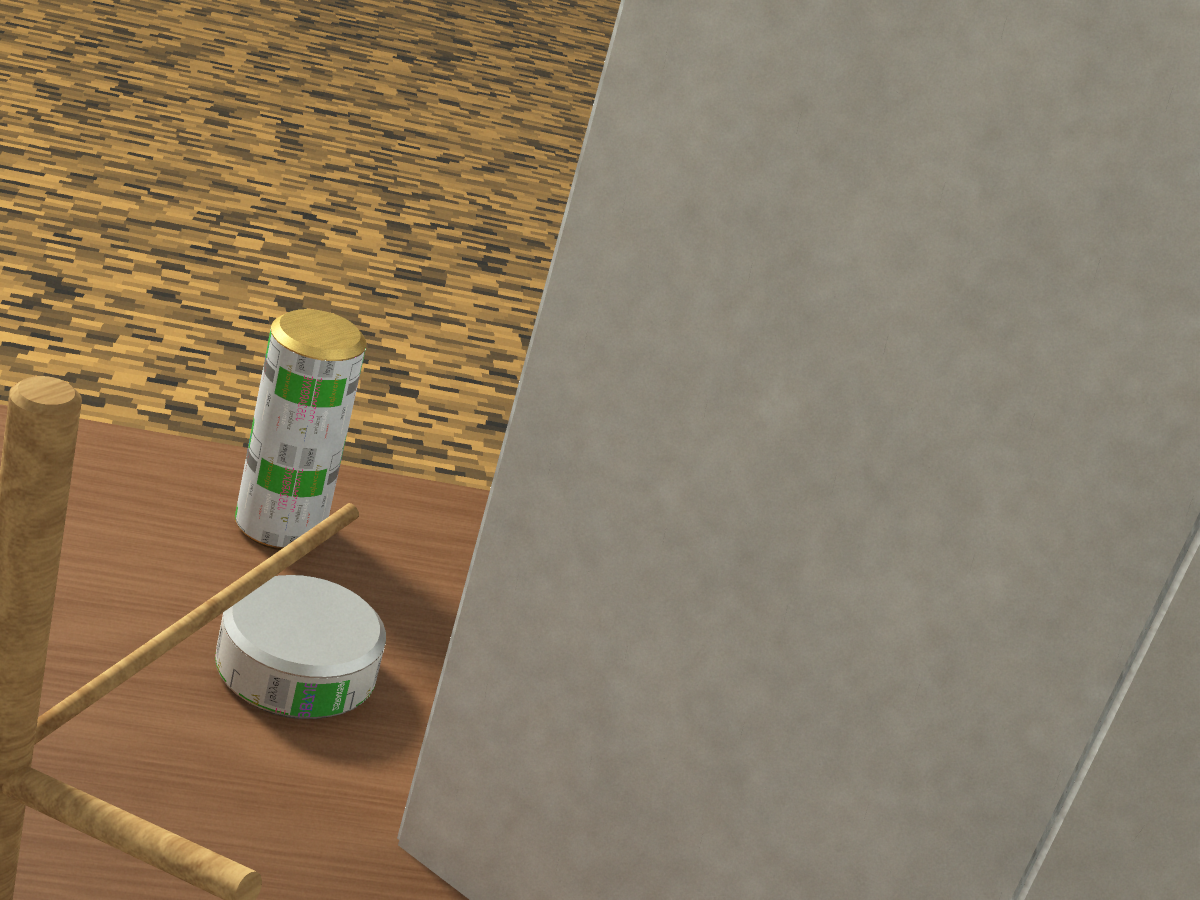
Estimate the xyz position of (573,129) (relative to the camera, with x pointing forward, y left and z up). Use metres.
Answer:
(4.258, 0.060, 0.721)

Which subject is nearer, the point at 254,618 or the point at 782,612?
the point at 782,612

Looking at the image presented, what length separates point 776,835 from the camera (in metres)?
0.768

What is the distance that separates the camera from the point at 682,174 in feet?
2.323

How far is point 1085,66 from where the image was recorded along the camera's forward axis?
0.607m

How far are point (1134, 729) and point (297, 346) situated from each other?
531 millimetres

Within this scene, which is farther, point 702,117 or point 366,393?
point 366,393

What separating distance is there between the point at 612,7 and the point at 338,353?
4.285m

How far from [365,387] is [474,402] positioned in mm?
178

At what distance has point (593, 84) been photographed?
14.961ft

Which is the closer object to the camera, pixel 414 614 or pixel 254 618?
pixel 254 618

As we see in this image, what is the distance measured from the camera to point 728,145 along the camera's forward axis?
0.693 metres

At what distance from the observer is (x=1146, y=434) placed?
629mm

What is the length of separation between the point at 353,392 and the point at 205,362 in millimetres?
1954

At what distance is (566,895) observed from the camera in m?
0.848

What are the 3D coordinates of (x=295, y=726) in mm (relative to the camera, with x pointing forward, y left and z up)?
(961, 155, -140)

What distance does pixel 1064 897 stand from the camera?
27.16 inches

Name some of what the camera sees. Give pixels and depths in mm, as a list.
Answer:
- can [301, 648]: 959 mm
